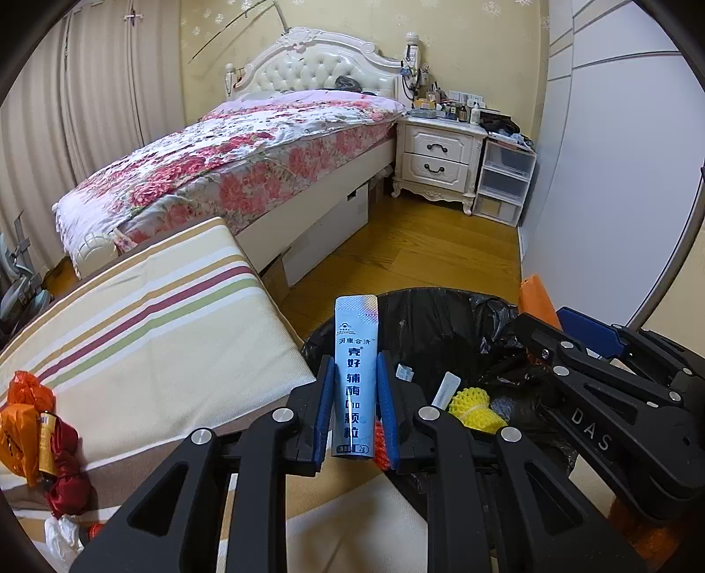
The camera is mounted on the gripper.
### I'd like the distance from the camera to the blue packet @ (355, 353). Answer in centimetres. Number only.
12.3

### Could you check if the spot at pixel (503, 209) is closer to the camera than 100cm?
nope

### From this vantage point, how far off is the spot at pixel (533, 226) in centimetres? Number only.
113.4

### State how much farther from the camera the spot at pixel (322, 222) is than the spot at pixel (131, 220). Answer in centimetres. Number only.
71.6

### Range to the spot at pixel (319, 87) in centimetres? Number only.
161.6

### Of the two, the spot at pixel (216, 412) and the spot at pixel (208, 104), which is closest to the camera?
spot at pixel (216, 412)

